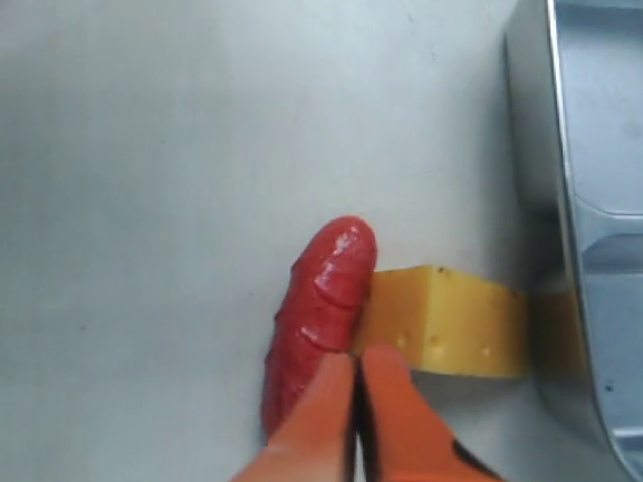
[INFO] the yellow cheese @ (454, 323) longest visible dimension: 6.4 cm.
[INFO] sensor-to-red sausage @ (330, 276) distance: 19.4 cm.
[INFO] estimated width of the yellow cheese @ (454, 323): 3.3 cm.
